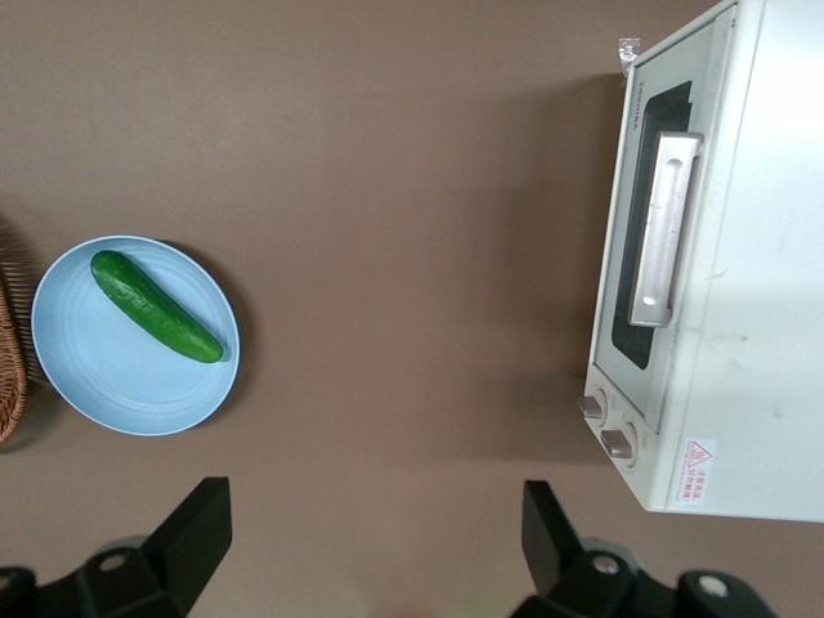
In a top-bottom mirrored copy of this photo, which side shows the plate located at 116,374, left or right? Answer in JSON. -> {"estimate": "left"}
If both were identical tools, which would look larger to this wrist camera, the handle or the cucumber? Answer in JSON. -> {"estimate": "the handle"}
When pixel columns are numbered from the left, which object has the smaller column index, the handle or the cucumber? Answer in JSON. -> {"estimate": "the cucumber"}
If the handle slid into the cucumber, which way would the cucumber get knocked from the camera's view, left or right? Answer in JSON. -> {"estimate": "left"}
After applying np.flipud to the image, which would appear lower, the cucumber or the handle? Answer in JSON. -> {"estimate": "the handle"}
